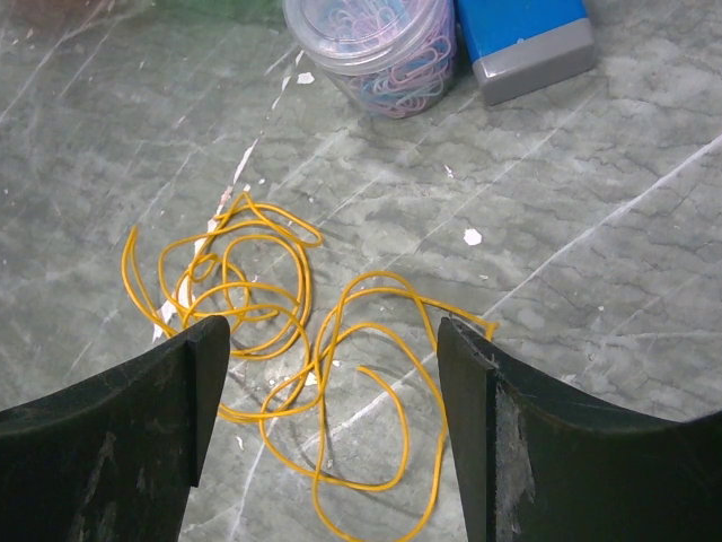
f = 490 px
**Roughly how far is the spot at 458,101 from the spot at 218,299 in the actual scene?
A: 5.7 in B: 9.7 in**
A

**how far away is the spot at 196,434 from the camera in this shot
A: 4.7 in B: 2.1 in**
A

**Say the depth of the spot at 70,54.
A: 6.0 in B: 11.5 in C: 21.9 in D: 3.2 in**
B

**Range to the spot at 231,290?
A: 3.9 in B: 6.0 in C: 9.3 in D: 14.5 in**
C

